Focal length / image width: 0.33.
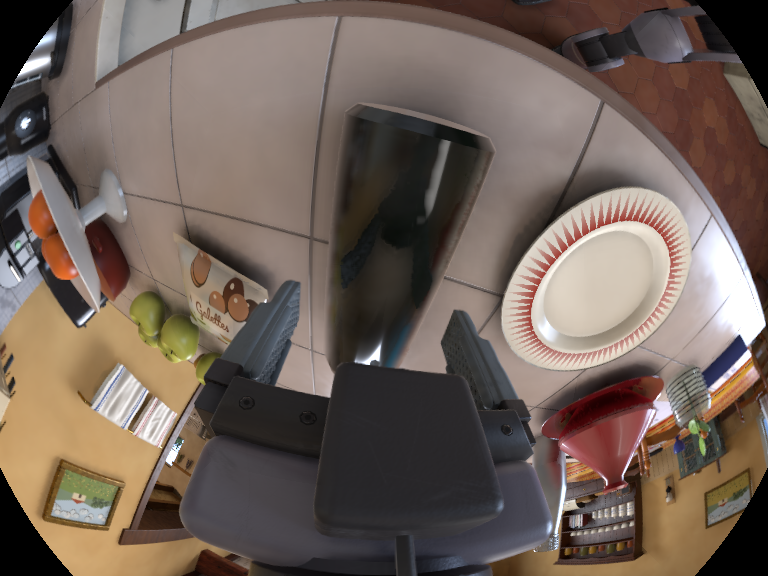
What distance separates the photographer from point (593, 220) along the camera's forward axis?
12.3cm

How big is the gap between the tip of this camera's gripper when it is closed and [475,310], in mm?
106

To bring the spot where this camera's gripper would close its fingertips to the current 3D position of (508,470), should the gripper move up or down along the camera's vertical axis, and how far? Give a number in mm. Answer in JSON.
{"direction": "down", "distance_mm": 34}

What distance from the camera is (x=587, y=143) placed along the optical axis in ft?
0.36

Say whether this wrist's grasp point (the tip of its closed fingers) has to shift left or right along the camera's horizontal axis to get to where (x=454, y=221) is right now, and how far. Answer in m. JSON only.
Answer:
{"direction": "right", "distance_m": 0.036}

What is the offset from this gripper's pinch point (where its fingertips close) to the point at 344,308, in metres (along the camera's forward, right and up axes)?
(-0.012, -0.017, 0.005)

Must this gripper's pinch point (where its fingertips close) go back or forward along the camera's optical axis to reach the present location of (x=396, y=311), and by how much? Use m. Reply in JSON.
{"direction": "back", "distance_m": 0.019}

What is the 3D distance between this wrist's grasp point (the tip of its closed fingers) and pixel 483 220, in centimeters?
9.8

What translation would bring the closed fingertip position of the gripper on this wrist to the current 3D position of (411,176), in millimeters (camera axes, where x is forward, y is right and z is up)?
(-70, 16, 58)

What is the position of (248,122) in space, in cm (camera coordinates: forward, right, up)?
(14.7, -10.3, 12.6)

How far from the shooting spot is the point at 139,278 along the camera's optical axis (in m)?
0.35

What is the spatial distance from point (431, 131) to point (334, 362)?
0.17 meters

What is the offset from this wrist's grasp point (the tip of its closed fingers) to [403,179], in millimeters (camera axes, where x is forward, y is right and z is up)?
(-69, 13, 57)

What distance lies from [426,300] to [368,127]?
0.10 meters

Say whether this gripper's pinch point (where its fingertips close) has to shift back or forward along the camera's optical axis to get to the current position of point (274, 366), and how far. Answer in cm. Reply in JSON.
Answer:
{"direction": "back", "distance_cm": 4.8}

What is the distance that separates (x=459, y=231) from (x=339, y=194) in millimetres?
59

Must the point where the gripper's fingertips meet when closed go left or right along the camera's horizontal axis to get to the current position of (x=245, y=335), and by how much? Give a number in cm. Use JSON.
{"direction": "left", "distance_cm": 5.2}

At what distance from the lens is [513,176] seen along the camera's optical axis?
0.456 feet

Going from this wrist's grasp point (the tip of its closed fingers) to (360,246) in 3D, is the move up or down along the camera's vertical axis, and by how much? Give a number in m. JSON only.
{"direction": "up", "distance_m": 0.036}

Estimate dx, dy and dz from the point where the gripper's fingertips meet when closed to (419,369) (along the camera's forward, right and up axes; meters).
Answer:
(0.139, 0.048, -0.082)
